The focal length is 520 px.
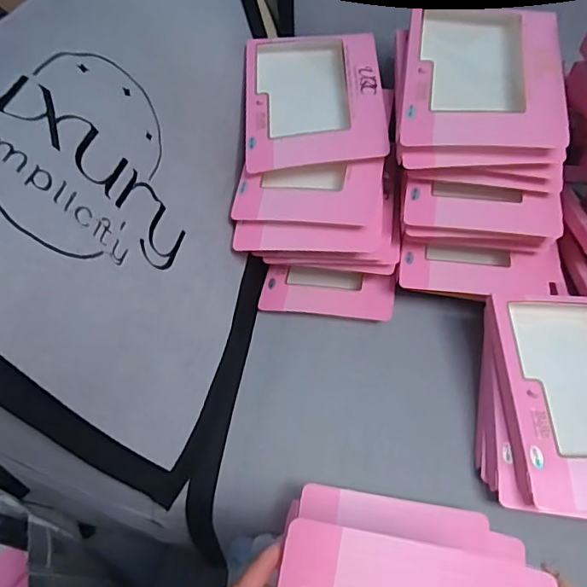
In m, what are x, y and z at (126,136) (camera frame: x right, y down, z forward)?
(-0.149, -0.140, 0.464)

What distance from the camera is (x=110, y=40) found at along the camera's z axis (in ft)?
1.561

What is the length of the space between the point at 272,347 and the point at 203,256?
13.3cm

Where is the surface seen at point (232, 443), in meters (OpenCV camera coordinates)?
(-0.060, 0.148, 0.515)

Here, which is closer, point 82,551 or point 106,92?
point 106,92

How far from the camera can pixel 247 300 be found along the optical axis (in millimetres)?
608

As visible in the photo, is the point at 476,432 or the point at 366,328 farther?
the point at 366,328

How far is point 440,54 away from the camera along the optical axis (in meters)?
0.566

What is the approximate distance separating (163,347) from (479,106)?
39.9 cm

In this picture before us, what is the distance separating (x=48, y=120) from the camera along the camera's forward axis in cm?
40.8

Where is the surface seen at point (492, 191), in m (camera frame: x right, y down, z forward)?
(0.215, -0.110, 0.561)

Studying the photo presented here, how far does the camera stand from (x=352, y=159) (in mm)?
572

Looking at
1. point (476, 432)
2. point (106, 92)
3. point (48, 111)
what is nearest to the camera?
point (48, 111)

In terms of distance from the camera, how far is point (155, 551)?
0.859 m

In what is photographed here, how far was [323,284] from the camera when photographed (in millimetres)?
641

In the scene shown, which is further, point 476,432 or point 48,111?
point 476,432

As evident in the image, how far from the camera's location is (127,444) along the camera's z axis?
436mm

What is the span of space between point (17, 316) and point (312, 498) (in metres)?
0.275

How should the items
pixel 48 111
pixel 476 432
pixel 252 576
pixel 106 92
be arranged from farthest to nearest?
pixel 476 432
pixel 106 92
pixel 48 111
pixel 252 576

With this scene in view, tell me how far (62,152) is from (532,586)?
44.3 centimetres

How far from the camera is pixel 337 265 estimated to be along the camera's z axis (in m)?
0.604

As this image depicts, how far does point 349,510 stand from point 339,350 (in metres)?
0.183

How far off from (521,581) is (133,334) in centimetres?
33.4
